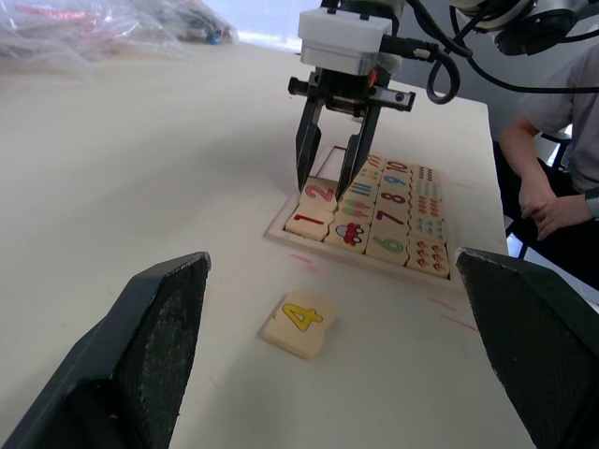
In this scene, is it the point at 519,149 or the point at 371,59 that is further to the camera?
the point at 519,149

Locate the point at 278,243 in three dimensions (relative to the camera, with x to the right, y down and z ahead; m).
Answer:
(-0.014, 0.012, 0.238)

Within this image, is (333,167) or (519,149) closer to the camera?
(333,167)

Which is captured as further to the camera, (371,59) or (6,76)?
(6,76)

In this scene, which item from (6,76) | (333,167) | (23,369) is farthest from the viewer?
(6,76)

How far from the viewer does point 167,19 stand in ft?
2.372

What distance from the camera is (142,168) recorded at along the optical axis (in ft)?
0.940

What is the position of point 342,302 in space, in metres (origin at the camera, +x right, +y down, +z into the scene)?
(0.023, 0.043, 0.204)

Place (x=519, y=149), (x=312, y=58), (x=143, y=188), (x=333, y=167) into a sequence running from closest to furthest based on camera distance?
(x=312, y=58) → (x=143, y=188) → (x=333, y=167) → (x=519, y=149)

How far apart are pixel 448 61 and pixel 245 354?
20.6 cm

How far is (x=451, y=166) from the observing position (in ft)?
1.361

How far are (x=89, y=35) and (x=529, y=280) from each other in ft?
1.992

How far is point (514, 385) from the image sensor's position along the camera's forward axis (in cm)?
7.7

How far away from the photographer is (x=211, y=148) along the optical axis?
0.339m

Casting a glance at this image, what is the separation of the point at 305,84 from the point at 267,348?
7.96 inches

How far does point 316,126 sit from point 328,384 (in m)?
0.187

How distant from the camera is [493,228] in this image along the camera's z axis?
0.312m

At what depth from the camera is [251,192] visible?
0.285m

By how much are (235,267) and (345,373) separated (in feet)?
0.281

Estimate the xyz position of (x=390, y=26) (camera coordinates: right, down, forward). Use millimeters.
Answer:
(50, -111, 204)

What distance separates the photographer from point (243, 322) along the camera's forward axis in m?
0.180

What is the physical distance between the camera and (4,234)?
0.654 feet

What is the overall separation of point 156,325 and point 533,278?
2.91 inches
